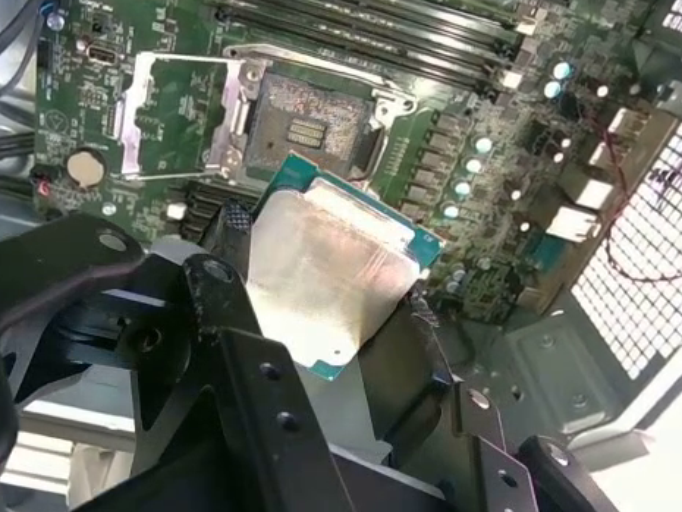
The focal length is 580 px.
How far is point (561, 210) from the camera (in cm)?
30.5
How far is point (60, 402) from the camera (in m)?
0.230
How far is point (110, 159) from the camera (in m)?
0.324
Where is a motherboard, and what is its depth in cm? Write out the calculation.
Location: (446, 85)
Endpoints: (37, 142), (597, 142)
Apparent size = 597 - 37 = 560 px
True size ≈ 30.0 cm
Depth = focal length · true size / apparent size = 580 · 30.0 / 560 = 31.1 cm
